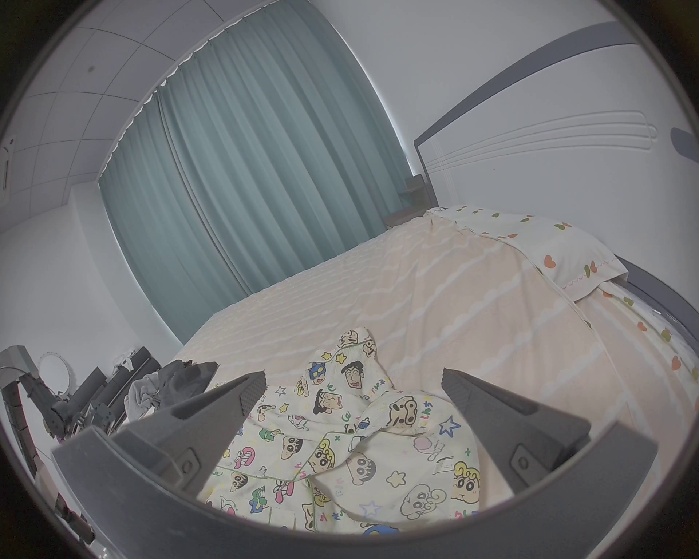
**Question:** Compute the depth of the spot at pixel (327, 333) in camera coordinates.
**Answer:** 49.6 cm

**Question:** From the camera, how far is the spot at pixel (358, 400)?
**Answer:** 26.6 cm

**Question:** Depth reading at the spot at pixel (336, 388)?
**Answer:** 29.9 cm

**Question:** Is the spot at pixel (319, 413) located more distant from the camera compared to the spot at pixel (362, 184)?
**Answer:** no

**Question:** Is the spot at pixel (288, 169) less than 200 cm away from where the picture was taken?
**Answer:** yes

